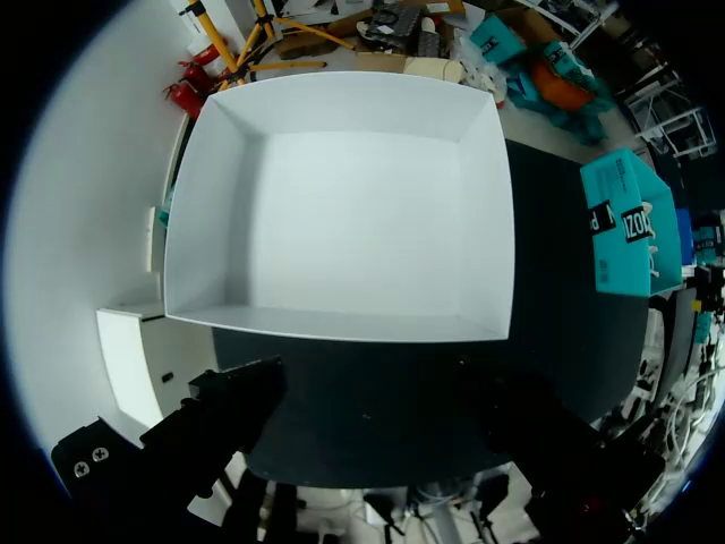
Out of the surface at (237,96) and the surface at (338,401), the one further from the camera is the surface at (338,401).
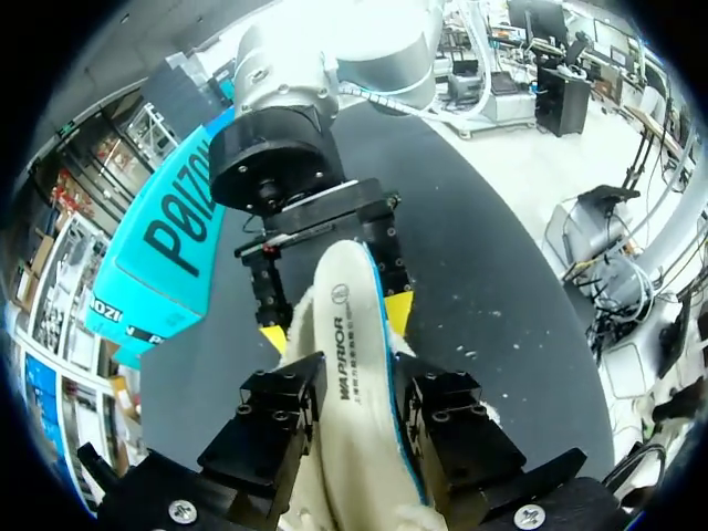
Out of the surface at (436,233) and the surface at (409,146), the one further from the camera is the surface at (409,146).
